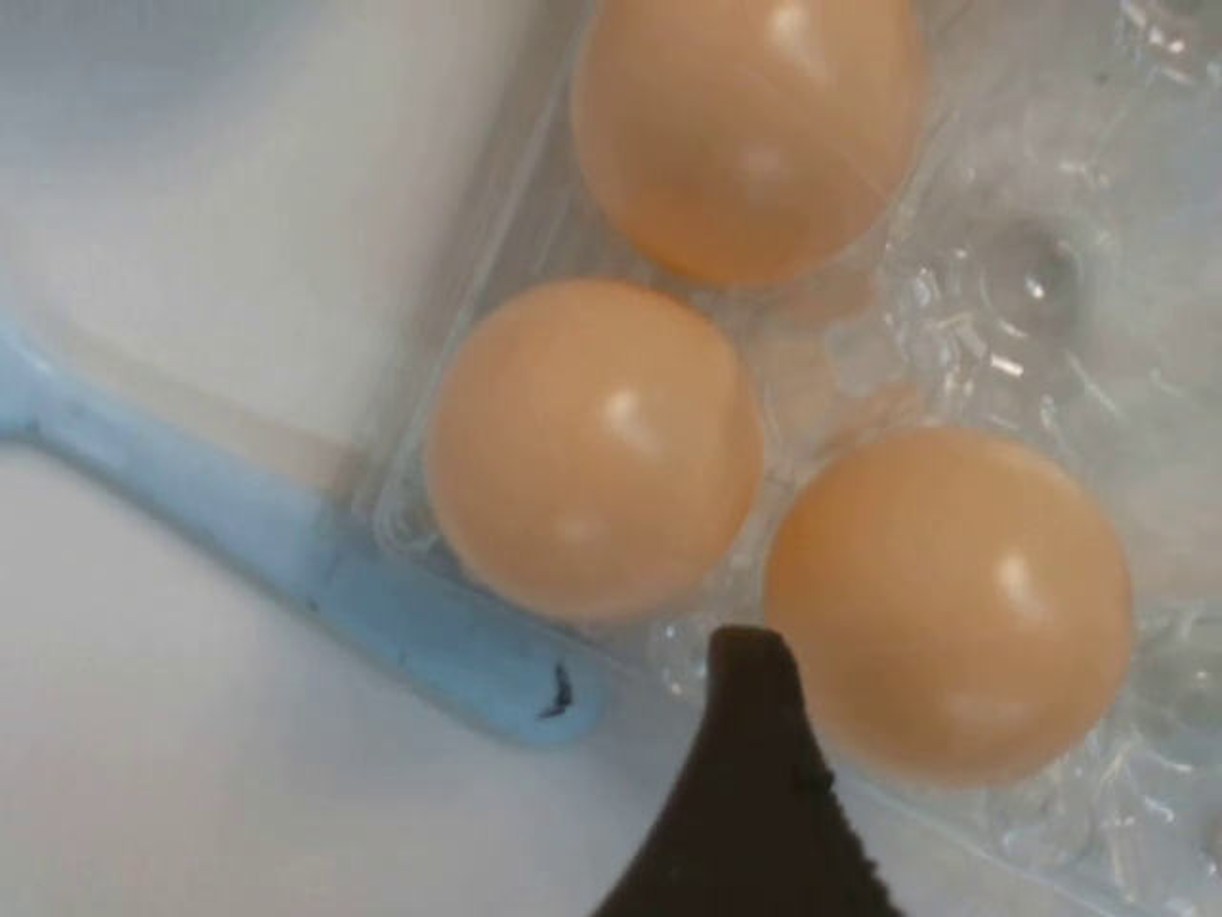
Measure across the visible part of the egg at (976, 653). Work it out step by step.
Physical size ≈ 4.6 cm
Edges: (880, 440), (1031, 775)
Apparent size = √((1031 − 880)² + (775 − 440)²) = 367 px
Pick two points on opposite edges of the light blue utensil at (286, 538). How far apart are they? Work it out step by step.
Physical size ≈ 1.9 cm
Edges: (261, 582), (314, 493)
Apparent size = √((314 − 261)² + (582 − 493)²) = 104 px
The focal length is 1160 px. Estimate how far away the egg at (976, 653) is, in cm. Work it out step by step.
Depth = focal length × physical size ÷ apparent size = 1160 × 4.6 ÷ 367 = 14.5 cm
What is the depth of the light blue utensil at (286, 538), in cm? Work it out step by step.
Depth = focal length × physical size ÷ apparent size = 1160 × 1.9 ÷ 104 = 21.2 cm
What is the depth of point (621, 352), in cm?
14.5
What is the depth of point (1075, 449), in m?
0.19
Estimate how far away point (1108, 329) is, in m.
0.18
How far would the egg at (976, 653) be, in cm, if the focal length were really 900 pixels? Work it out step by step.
Depth = focal length × physical size ÷ apparent size = 900 × 4.6 ÷ 367 = 11.3 cm
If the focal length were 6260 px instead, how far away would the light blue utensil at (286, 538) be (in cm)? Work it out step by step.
Depth = focal length × physical size ÷ apparent size = 6260 × 1.9 ÷ 104 = 114.4 cm
